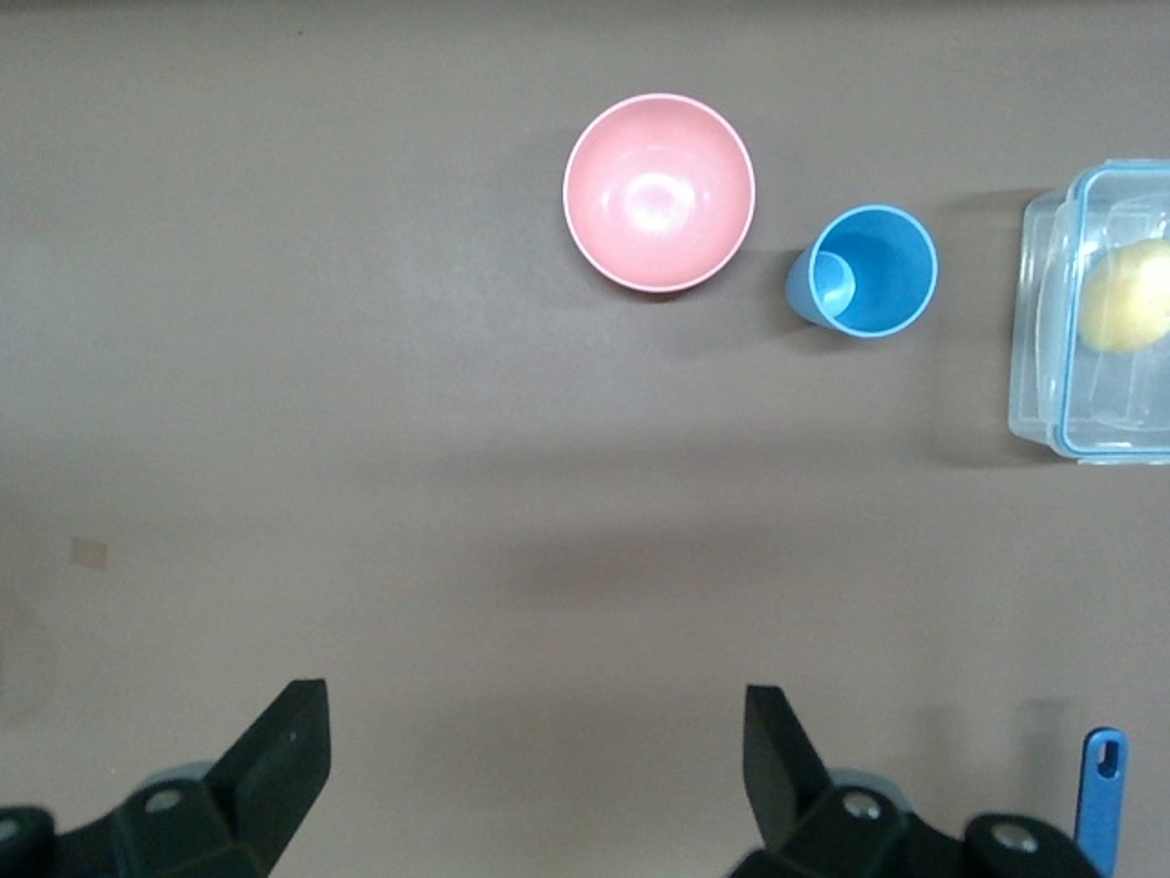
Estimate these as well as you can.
Question: With x increasing rightward, is the step dx from the blue cup to the image centre positive?
Answer: no

Question: If this photo were printed as a transparency, would the blue cup appear on the left or right when viewed face-down?
Answer: left

